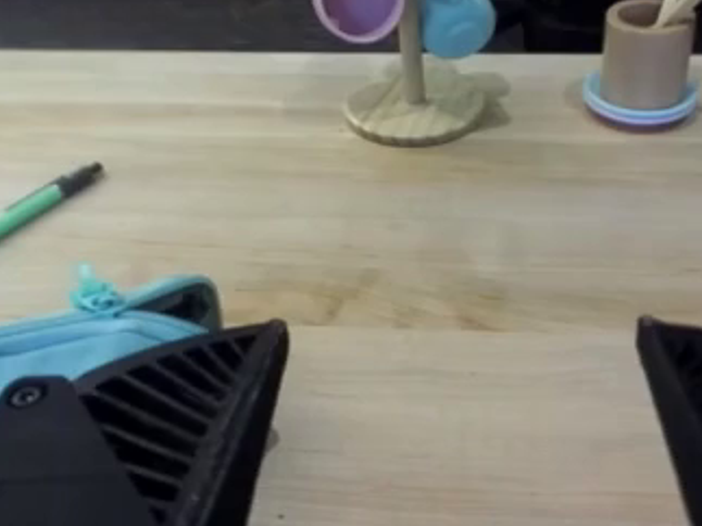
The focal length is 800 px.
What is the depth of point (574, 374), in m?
0.378
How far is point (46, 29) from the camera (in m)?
2.829
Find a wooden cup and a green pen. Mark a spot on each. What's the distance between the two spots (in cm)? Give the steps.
Wooden cup: at (644, 79), depth ≈ 52.4 cm
Green pen: at (79, 179), depth ≈ 50.1 cm
Offset across the image ≈ 36.8 cm
Depth offset = 52.4 − 50.1 = 2.3 cm
Distance = √(offset across the image² + depth offset²) = √(36.8² + 2.3²) = 36.9 cm
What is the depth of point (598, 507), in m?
0.323
